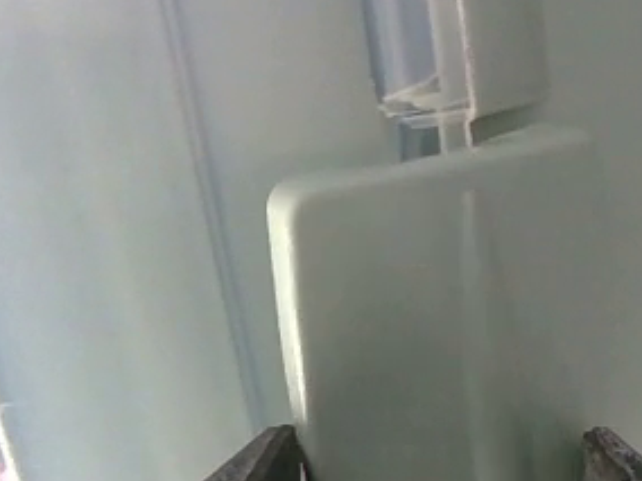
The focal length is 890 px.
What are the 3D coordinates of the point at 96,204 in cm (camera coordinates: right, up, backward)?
(-3.8, 0.6, -16.1)

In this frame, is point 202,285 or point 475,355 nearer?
point 475,355

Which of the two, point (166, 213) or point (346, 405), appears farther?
point (166, 213)

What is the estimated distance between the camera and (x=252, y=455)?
0.129 m

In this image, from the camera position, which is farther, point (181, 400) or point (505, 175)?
point (181, 400)

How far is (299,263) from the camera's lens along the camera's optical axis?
13.7 cm

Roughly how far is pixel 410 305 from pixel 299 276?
1.8 cm

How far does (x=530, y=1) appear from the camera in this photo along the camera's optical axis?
0.154 m

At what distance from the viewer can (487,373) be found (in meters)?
0.144

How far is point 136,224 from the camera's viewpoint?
0.163 metres

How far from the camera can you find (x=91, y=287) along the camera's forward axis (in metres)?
0.162

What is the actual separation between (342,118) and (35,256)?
58 millimetres

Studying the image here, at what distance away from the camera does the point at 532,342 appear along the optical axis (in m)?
0.146

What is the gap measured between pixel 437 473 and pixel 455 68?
6.7 cm

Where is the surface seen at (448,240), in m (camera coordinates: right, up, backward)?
(0.020, 0.000, -0.140)

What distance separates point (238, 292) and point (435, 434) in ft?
0.159

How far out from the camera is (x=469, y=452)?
14.5 cm

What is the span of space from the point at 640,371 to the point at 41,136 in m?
0.126

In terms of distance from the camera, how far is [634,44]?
0.557 feet

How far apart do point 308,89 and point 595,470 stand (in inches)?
3.35

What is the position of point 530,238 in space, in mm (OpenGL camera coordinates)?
(35, 0, -144)
